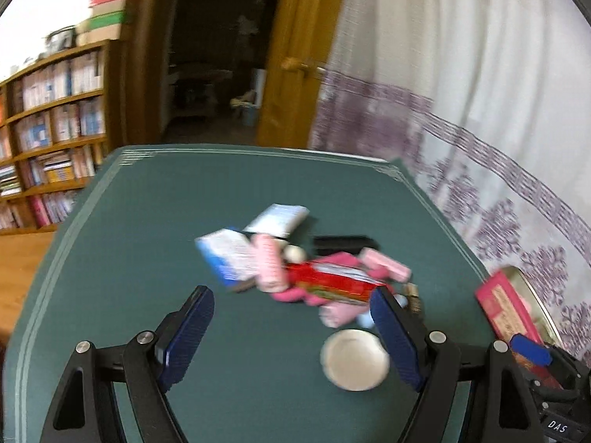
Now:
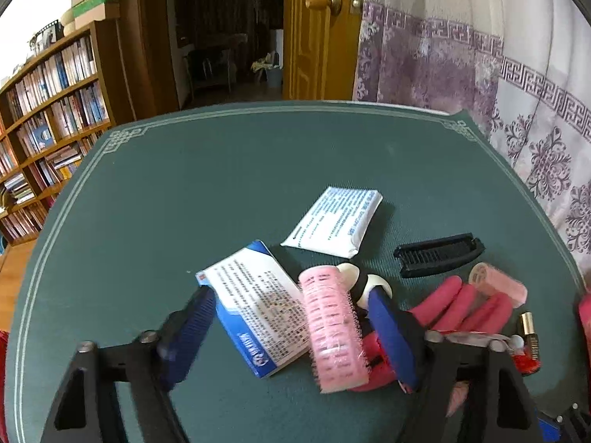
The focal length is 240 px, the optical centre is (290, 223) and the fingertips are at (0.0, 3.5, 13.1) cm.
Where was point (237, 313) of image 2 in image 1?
[219, 256]
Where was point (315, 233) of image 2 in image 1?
[263, 225]
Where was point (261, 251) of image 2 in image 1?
[233, 230]
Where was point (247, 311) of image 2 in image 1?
[224, 256]
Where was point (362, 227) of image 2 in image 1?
[292, 223]
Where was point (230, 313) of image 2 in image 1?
[215, 256]
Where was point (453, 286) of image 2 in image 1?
[343, 255]
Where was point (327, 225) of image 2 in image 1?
[270, 221]
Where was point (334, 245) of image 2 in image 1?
[273, 231]
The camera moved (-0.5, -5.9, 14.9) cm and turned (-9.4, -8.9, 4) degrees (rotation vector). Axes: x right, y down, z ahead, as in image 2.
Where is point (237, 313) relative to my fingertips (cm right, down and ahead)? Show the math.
In image 1: (219, 256)
Lens distortion: small
Without the rotation = (219, 256) rotated by (9.4, 8.9, -4) degrees = (260, 219)
Disparity in y = 219 - 313 = -94 px
Pixels from centre = 219 - 223 = -4 px
Depth = (focal length · move down - pixels from centre · move ahead) / disparity = (240 · (-5.9) - (-4) · 14.9) / (-94) = (-1416 - (-59.6)) / (-94) = -1356.4 / (-94) = 14.4 cm
Right of the camera ≈ -3.5 cm
Down from the camera ≈ 5.8 cm
Offset = (right, down, depth) - fingertips = (-3.5, 5.8, 14.4) - (0.0, 3.5, 13.1) = (-3.5, 2.3, 1.3) cm
Would the fingertips close on that exact spot? no
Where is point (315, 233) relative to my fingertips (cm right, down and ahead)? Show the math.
In image 1: (263, 225)
Lens distortion: small
Without the rotation = (263, 225) rotated by (9.4, 8.9, -4) degrees = (299, 186)
Disparity in y = 186 - 233 = -47 px
Pixels from centre = 186 - 223 = -37 px
Depth = (focal length · move down - pixels from centre · move ahead) / disparity = (240 · (-5.9) - (-37) · 14.9) / (-47) = (-1416 - (-551.3)) / (-47) = -864.7 / (-47) = 18.4 cm
Right of the camera = (x - centre x) · depth / focal length = (315 - 290) · 18.4 / 240 = 1.9 cm
Down from the camera = (y - centre y) · depth / focal length = (233 - 223) · 18.4 / 240 = 0.8 cm
Offset = (right, down, depth) - fingertips = (1.9, 0.8, 18.4) - (0.0, 3.5, 13.1) = (1.9, -2.7, 5.3) cm
Would the fingertips close on that exact spot? no
